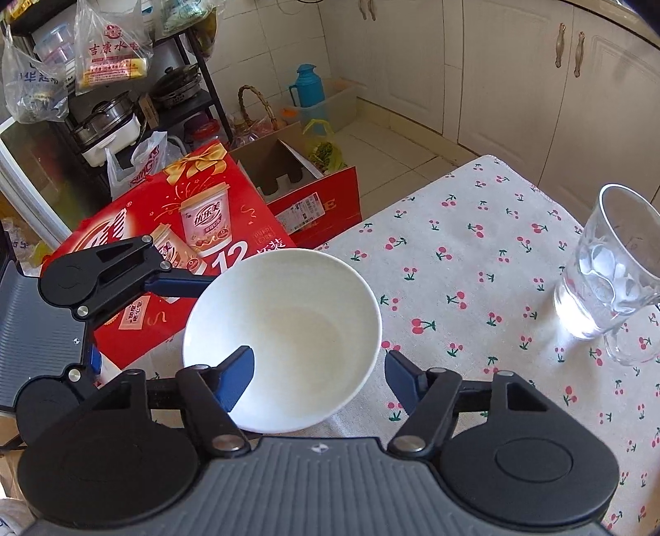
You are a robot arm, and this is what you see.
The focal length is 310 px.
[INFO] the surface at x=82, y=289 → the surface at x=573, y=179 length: 110cm.
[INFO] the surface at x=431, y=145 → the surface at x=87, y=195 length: 144cm.
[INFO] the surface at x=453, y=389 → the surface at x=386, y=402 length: 11cm.
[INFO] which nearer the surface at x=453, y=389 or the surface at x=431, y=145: The surface at x=453, y=389.
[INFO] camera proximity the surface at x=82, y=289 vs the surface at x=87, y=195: The surface at x=82, y=289.
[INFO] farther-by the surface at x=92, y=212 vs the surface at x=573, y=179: 28cm.
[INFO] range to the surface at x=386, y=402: 18cm.
